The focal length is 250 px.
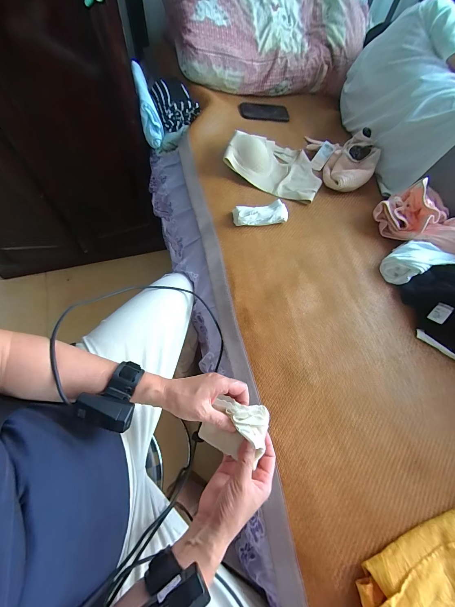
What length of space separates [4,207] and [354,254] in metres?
1.12

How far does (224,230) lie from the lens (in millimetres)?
660

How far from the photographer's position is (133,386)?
345 millimetres

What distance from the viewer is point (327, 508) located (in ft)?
1.36

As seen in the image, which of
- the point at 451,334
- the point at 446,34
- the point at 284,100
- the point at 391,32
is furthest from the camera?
the point at 284,100

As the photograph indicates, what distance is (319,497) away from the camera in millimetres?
418

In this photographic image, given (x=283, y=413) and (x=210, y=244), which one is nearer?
(x=283, y=413)

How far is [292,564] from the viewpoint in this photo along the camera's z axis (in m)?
0.39

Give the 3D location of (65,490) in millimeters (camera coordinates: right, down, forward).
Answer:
(-179, 206, 279)

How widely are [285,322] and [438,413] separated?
32.9cm

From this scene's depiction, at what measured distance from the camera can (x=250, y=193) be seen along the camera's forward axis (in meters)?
0.72

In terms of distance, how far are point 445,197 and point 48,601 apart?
1.04 meters

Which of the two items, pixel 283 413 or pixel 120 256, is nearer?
pixel 283 413

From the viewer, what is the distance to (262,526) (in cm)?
42.4

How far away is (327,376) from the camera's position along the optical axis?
50.2 centimetres

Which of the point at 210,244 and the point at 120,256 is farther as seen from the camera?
the point at 120,256

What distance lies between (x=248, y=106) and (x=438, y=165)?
64.3 centimetres

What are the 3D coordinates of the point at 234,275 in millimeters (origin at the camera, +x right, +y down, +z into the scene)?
(16, -65, 600)

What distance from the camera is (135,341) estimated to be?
494 mm

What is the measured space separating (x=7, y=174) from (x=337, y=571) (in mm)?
1214

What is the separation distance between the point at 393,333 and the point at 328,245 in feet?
0.85

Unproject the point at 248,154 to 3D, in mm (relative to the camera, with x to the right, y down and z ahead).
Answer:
(59, -428, 726)

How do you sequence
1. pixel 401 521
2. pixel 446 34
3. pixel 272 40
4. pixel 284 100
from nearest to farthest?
1. pixel 401 521
2. pixel 446 34
3. pixel 272 40
4. pixel 284 100
